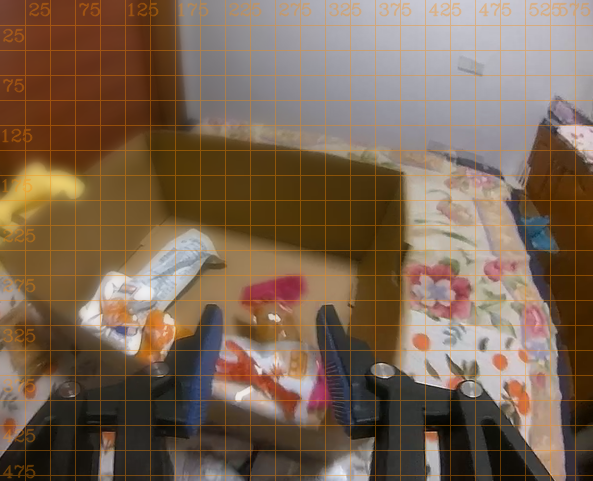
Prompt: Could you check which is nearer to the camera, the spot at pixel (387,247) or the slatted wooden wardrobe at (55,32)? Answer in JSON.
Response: {"estimate": "spot at pixel (387,247)"}

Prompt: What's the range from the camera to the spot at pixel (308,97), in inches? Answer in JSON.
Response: {"estimate_in": 72.3}

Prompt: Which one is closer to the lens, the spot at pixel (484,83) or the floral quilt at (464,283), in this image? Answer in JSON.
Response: {"estimate": "floral quilt at (464,283)"}

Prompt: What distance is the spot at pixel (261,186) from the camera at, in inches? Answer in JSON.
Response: {"estimate_in": 12.8}

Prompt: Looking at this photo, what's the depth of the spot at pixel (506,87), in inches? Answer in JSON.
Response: {"estimate_in": 54.2}

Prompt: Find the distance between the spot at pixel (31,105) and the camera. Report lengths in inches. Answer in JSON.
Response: {"estimate_in": 20.8}

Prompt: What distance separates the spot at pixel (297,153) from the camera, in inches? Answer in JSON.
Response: {"estimate_in": 11.5}

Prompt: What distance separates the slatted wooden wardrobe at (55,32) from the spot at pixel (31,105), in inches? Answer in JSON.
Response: {"estimate_in": 9.2}

